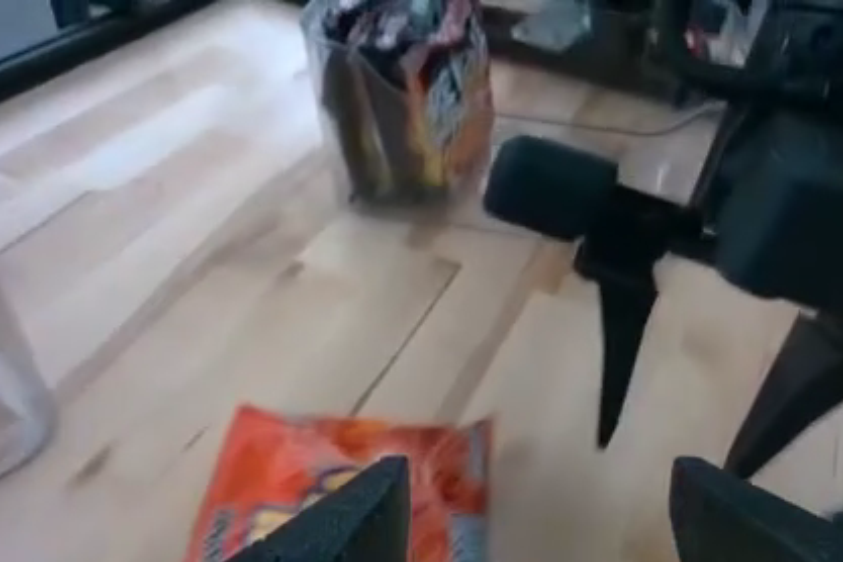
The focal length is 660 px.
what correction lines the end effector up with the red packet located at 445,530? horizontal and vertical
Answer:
Adjust 2.3 cm left and 7.3 cm down.
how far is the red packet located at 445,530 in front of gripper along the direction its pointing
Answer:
Roughly 9.6 cm ahead of the tips.
